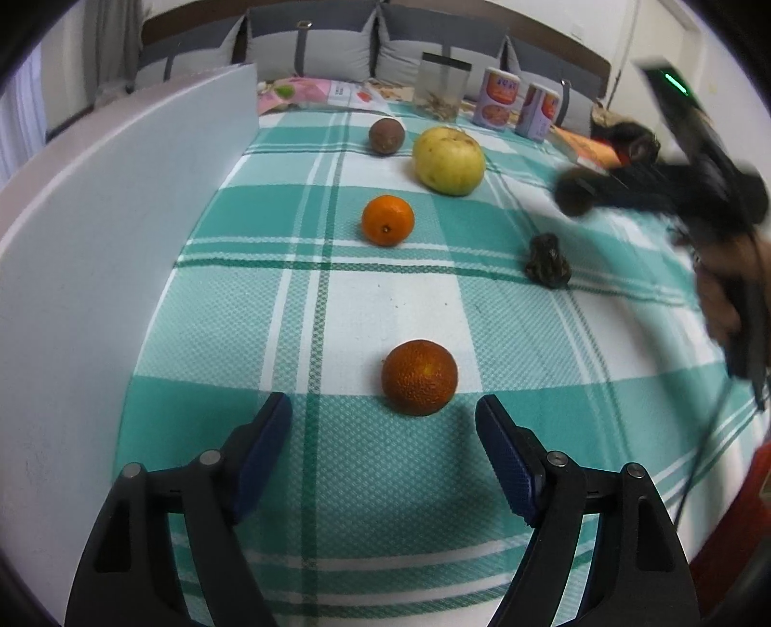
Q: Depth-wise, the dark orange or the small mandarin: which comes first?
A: The dark orange
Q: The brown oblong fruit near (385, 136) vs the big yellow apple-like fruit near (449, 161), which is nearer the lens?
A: The big yellow apple-like fruit
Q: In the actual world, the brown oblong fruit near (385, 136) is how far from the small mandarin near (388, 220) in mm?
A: 153 millimeters
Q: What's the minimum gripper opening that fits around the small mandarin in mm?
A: 33 millimeters
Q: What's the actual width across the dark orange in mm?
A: 31 millimeters
